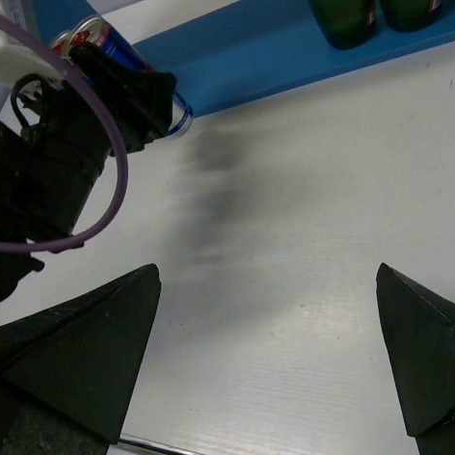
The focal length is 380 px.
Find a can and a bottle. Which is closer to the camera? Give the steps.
Can: pixel (94, 31), depth ~ 33.6 cm
Bottle: pixel (347, 21), depth ~ 40.7 cm
Comparison: 33.6 < 40.7
Closer: can
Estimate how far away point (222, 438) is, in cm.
32.7
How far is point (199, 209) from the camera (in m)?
0.44
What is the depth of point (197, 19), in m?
0.59
